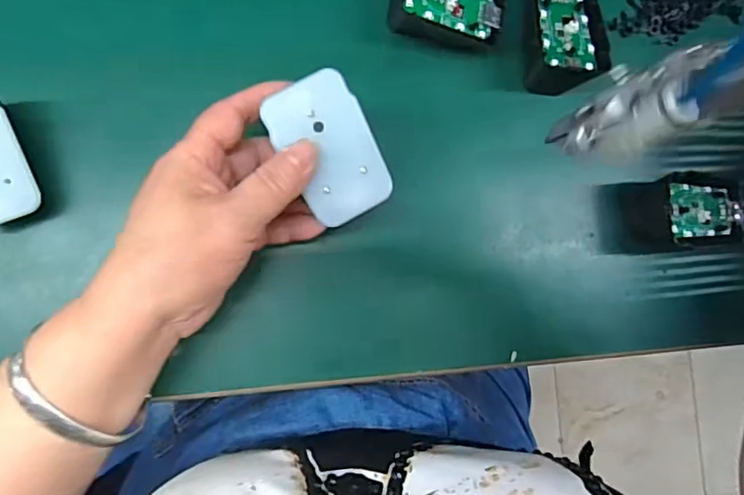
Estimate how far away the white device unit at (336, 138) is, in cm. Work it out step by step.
Endpoints: (292, 83), (364, 214)
Physical size ~ 7.3 cm
Size in pixels = sqrt((364 - 292)**2 + (214 - 83)**2) = 149 px
Focal length ~ 560 px
Distance from the camera = focal length * physical size / size in pixels = 560 * 7.3 / 149 = 27.4 cm
